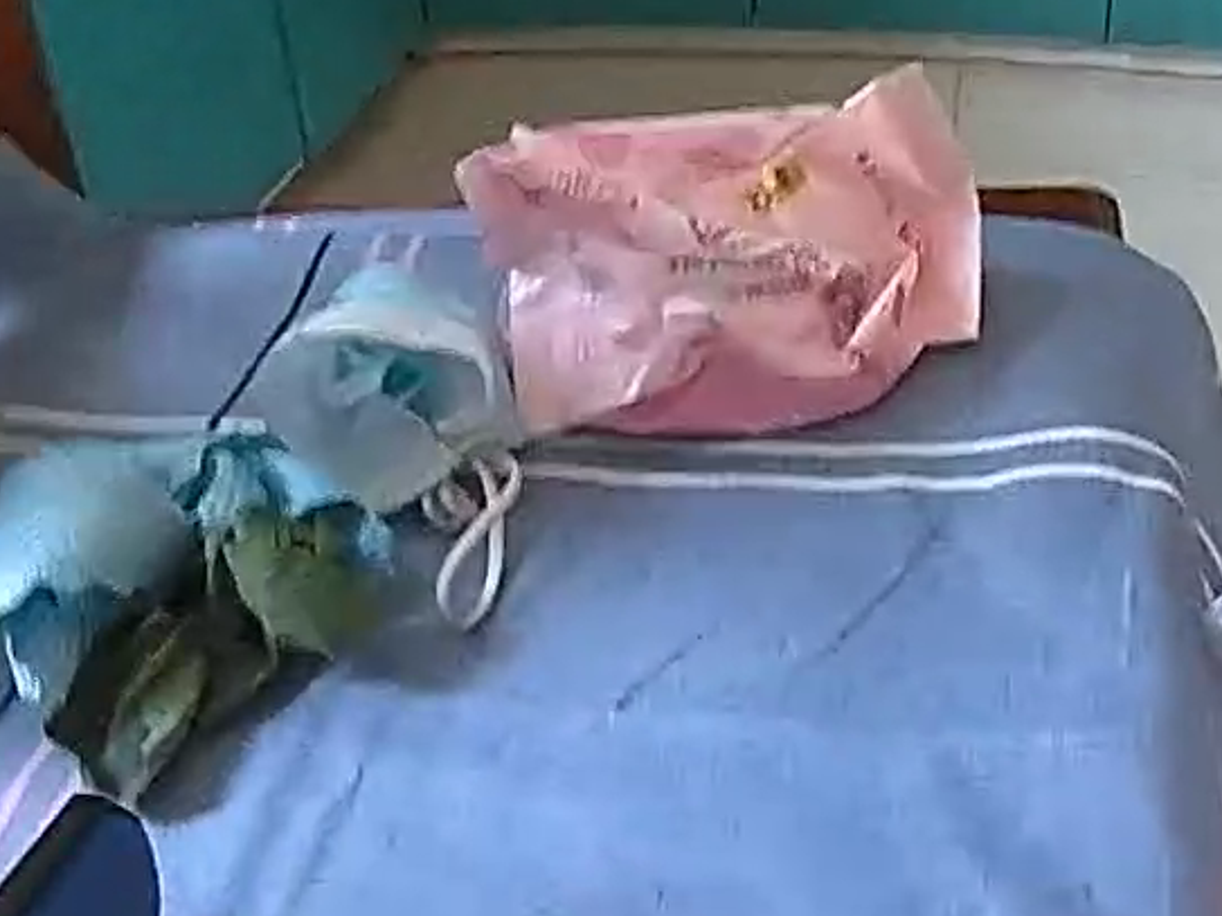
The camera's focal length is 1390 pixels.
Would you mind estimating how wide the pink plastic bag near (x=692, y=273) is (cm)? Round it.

roughly 9 cm

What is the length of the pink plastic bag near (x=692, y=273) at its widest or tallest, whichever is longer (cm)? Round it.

I'd guess 13 cm.

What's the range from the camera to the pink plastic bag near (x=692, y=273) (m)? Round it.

About 0.35 m.

